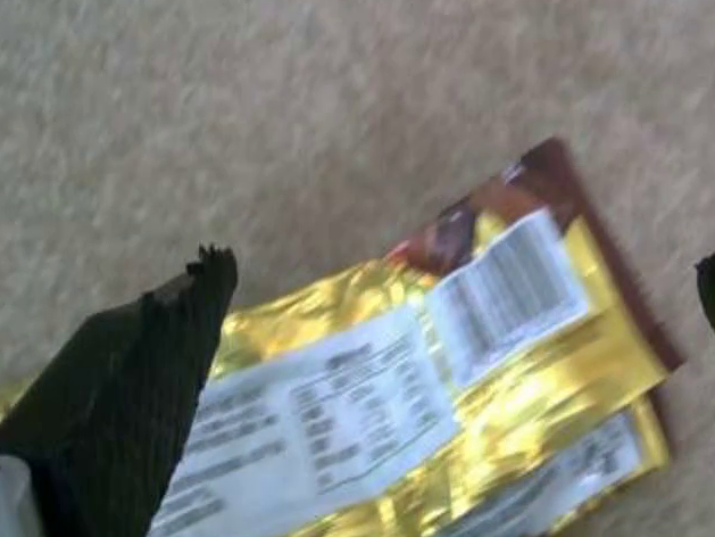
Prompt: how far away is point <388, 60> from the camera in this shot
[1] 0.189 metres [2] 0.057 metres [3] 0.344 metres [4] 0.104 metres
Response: 1

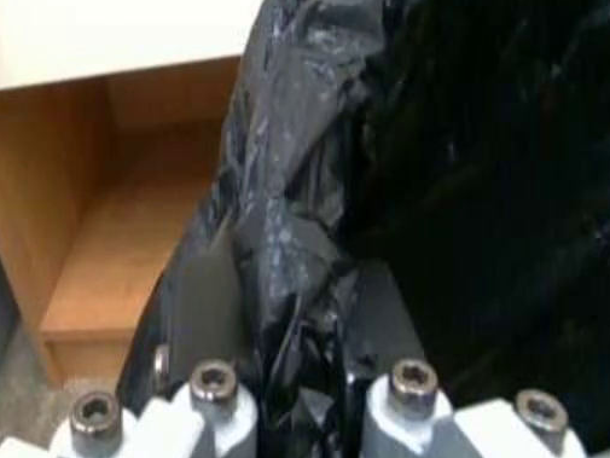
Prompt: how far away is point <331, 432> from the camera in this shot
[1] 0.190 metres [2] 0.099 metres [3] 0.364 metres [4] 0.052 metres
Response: 2

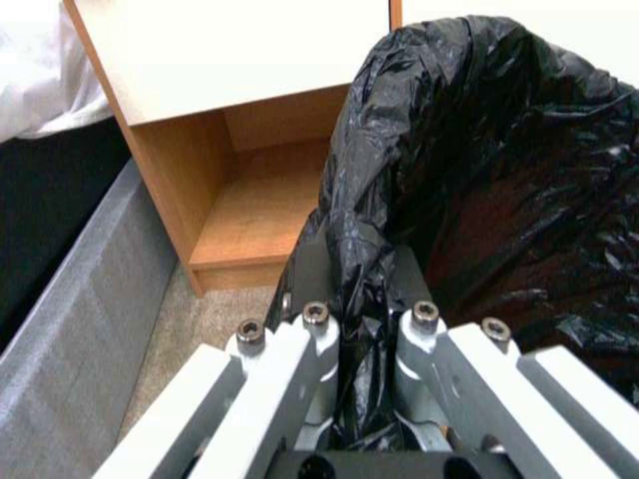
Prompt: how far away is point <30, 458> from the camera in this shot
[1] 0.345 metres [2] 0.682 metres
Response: 1

